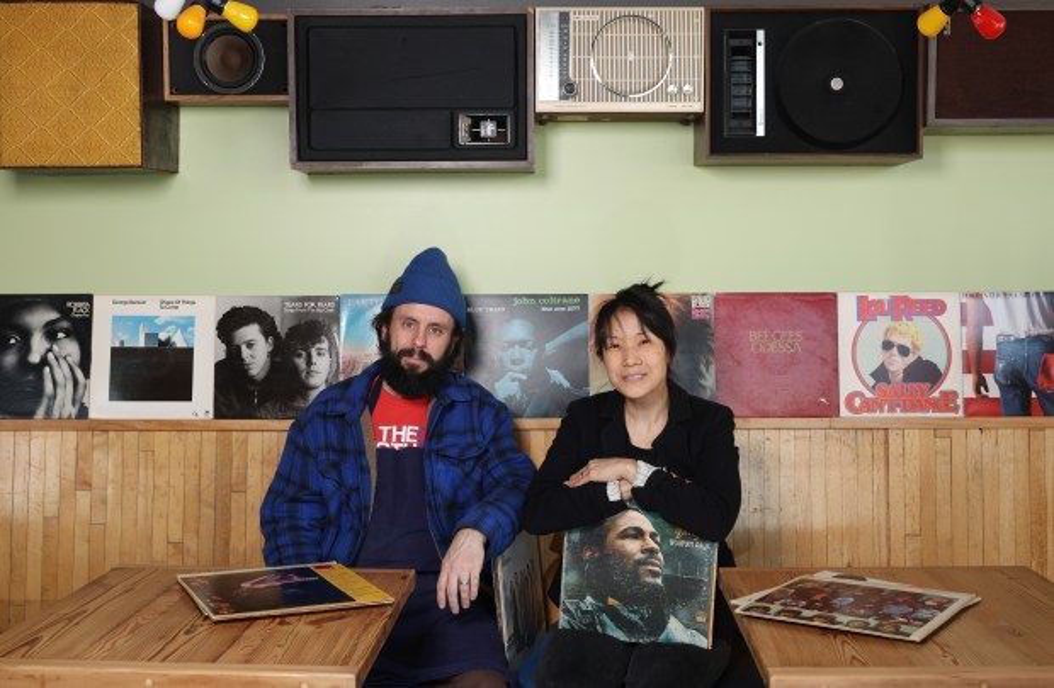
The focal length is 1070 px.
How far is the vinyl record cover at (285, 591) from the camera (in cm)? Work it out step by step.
Opposite edges: (189, 598), (375, 584)
Real size ≈ 32.7 cm
Size in the image = √((375 − 189)² + (598 − 584)²) = 187 px
Depth = focal length × real size / size in the image = 1070 × 32.7 / 187 = 187.1 cm
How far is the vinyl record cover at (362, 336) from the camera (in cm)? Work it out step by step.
Opposite edges: (355, 294), (355, 374)
Real size ≈ 23.8 cm
Size in the image = 374 − 294 = 80 px
Depth = focal length × real size / size in the image = 1070 × 23.8 / 80 = 318.3 cm
